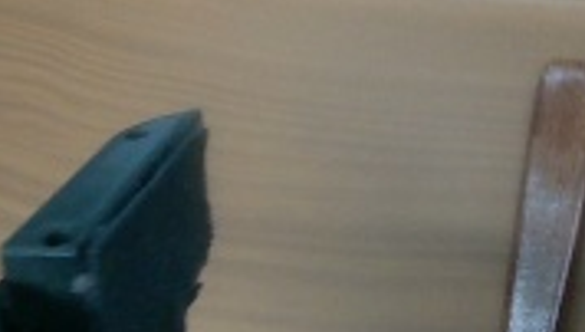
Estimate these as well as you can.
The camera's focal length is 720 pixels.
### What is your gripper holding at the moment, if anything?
Nothing that can be seen

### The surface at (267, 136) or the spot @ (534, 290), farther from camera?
the surface at (267, 136)

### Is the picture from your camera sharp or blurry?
The picture is blurry, with soft edges throughout.

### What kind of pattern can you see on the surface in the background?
It has a wood-grain pattern of fine streaks.

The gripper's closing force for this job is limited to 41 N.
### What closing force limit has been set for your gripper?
The closing force limit is 41 N.

